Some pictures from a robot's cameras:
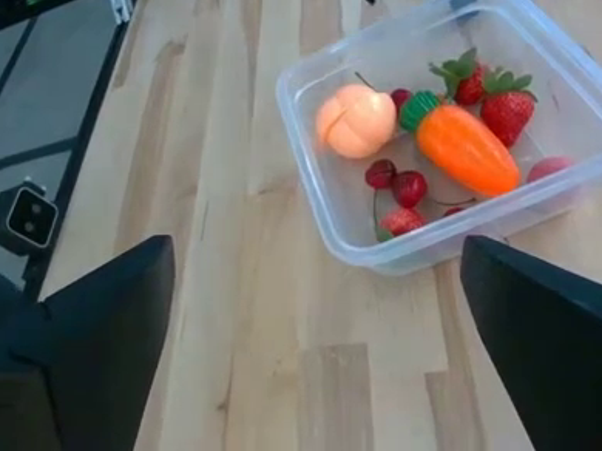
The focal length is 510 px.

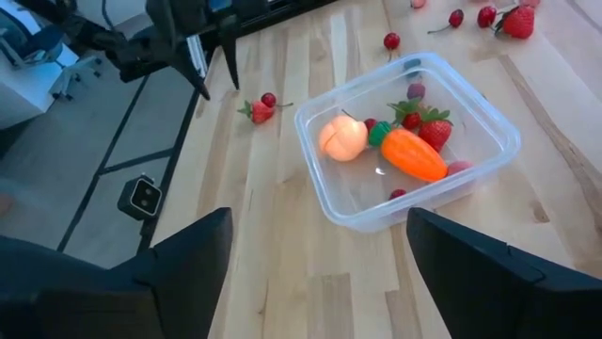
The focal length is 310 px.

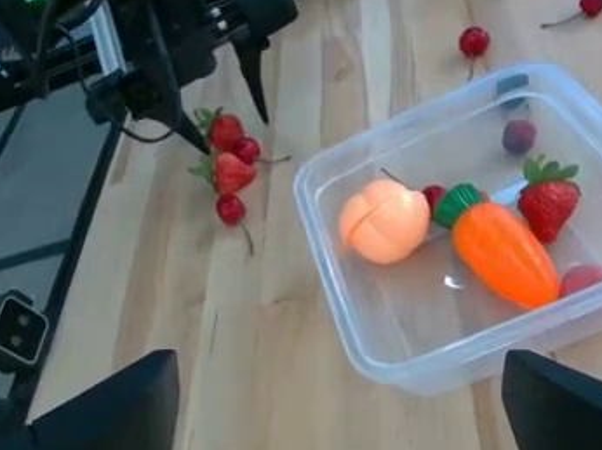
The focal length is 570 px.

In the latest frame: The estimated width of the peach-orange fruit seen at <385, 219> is 5.4 cm.
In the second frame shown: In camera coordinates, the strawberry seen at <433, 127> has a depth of 31.7 cm.
